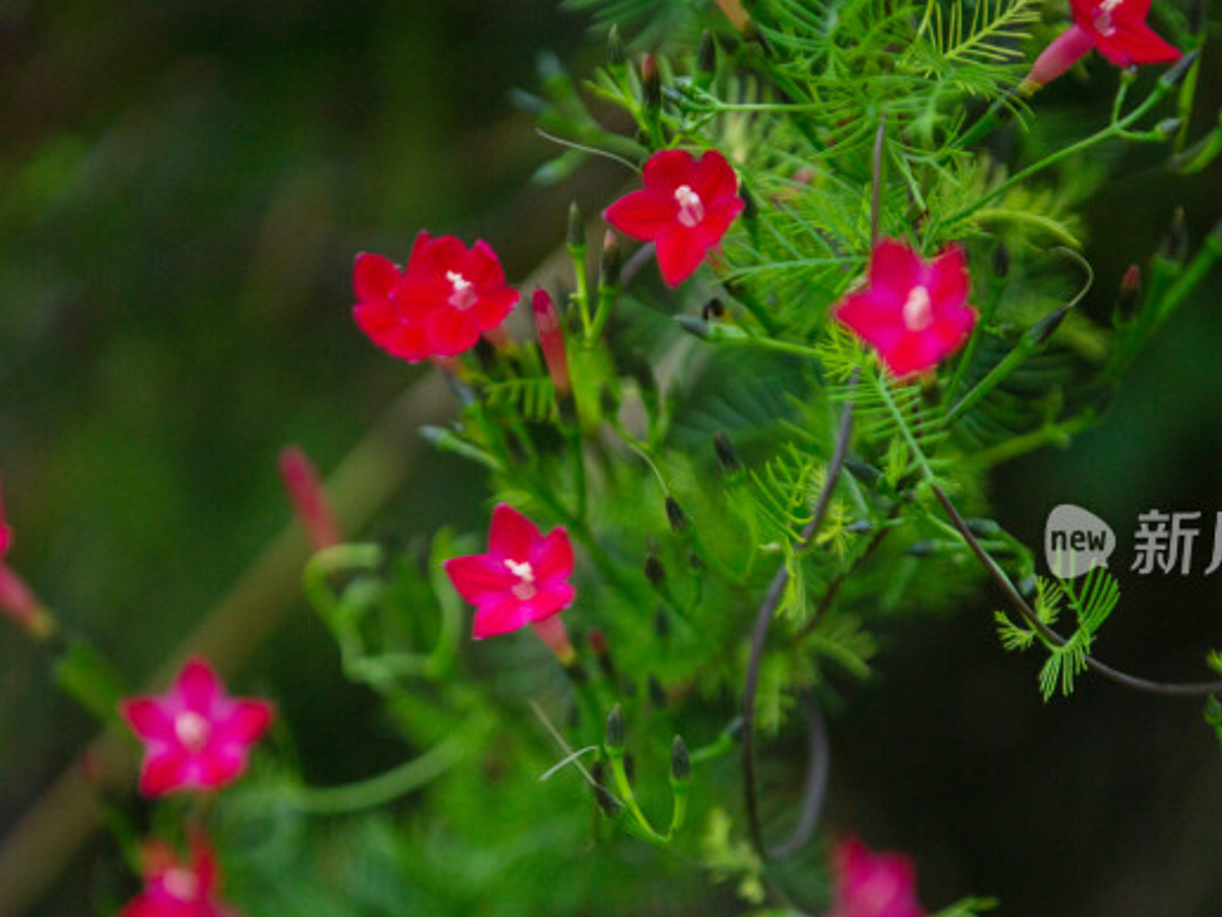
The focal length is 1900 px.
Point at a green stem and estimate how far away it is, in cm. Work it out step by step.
Pixel: (1066, 150)
Edges: (938, 226), (1173, 88)
Size in the image = √((1173 - 938)² + (226 - 88)²) = 273 px
True size ≈ 3.5 cm
Distance from the camera = focal length × true size / size in the image = 1900 × 3.5 / 273 = 24.4 cm
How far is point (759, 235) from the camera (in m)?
0.256
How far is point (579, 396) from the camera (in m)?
0.272
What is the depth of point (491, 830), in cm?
36.2
